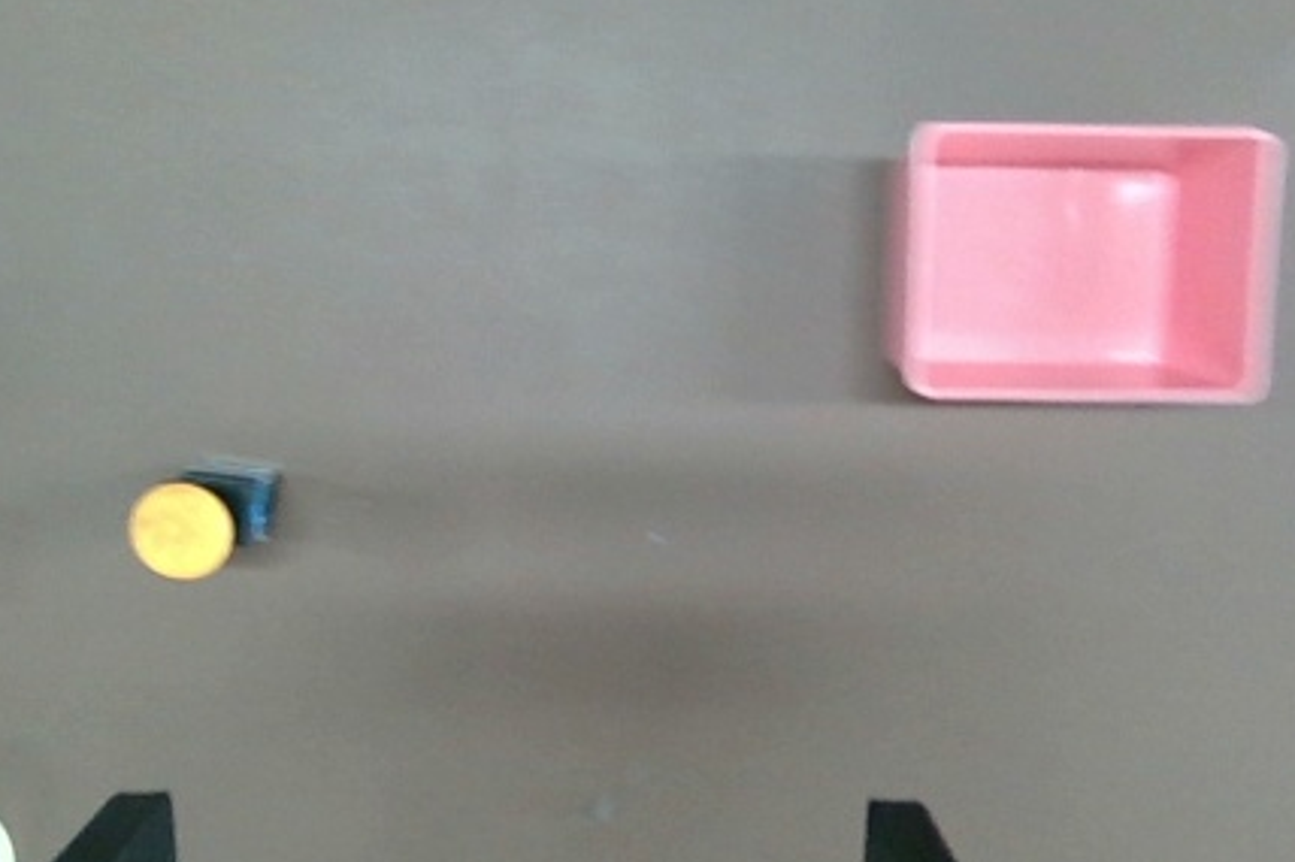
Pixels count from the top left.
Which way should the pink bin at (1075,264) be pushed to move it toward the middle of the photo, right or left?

left

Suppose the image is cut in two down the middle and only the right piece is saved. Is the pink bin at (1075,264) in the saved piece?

yes

